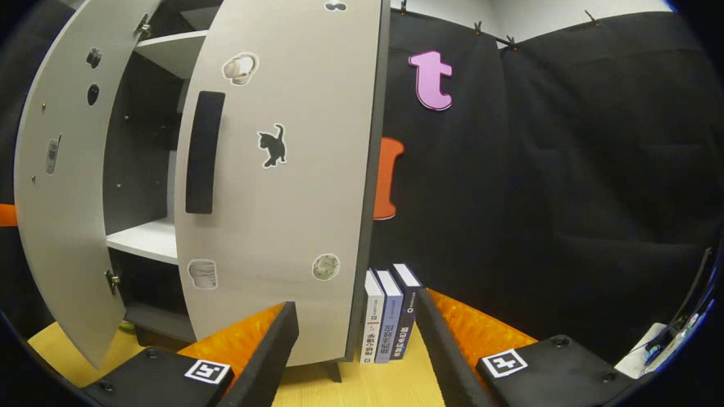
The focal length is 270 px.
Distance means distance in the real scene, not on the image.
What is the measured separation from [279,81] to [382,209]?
2.108ft

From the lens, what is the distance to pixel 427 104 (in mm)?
920

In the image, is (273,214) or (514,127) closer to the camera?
(273,214)

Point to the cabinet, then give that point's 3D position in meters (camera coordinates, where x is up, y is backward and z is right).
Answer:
(146, 133), at (0.179, -0.438, -0.508)

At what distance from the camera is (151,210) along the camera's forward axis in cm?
51.0

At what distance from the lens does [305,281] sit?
1.257 feet

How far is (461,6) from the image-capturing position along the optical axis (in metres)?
1.054

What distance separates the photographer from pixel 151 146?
1.550 ft

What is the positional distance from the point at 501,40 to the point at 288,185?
4.709ft

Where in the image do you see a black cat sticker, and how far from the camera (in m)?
(271, 146), 0.338 m

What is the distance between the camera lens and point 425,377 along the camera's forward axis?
1.655 ft

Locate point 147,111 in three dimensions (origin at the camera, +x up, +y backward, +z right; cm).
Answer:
(23.7, -42.0, -50.3)

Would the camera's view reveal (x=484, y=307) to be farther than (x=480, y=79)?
Yes

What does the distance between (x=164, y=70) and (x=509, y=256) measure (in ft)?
4.760

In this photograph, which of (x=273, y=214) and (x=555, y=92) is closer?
(x=273, y=214)

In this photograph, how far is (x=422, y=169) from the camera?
942 millimetres

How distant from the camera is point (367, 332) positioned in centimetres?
54.1

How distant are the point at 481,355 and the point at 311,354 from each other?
0.436 metres

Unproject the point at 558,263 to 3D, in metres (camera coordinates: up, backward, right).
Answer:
(-0.286, -0.812, 0.793)
